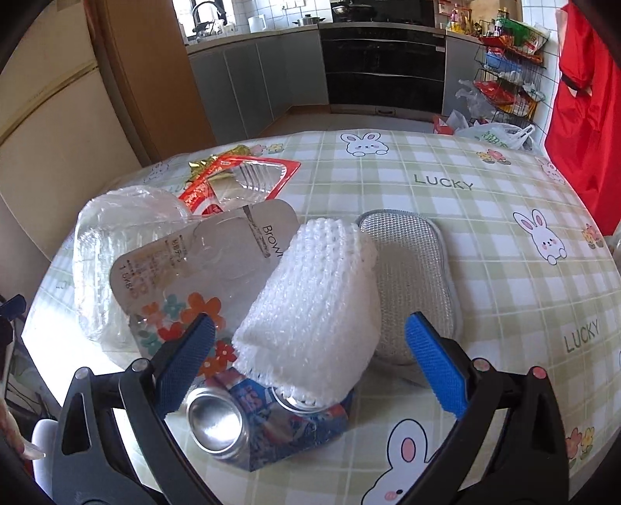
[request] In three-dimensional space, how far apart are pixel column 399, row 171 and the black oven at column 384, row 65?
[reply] 1646 mm.
